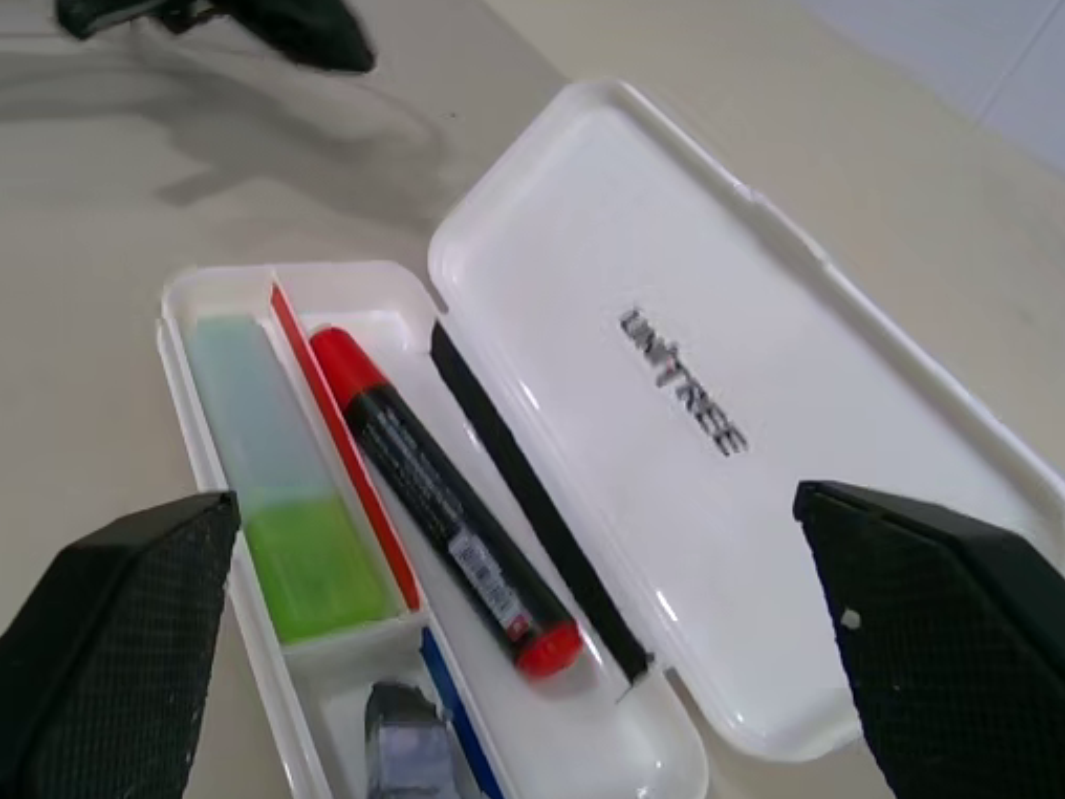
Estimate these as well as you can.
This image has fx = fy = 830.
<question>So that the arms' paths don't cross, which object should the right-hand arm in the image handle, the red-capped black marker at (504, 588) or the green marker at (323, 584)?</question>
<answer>the red-capped black marker</answer>
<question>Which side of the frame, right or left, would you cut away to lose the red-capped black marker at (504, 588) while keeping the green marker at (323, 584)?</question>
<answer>right</answer>
